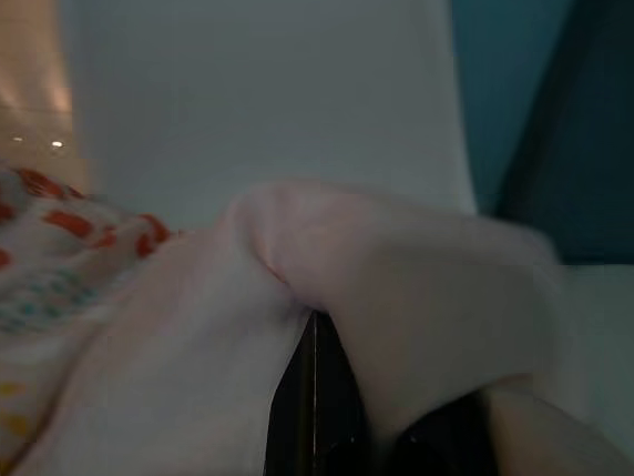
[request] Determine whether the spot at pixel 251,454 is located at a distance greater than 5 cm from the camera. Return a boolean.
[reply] True
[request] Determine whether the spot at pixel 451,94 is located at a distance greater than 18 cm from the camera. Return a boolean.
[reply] True
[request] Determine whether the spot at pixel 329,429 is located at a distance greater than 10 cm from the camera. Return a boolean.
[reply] False
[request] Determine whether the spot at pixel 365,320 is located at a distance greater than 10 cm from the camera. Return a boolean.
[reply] False
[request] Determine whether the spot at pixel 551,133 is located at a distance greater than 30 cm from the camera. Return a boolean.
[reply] True
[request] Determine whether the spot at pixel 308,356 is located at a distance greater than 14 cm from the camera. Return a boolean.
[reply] False
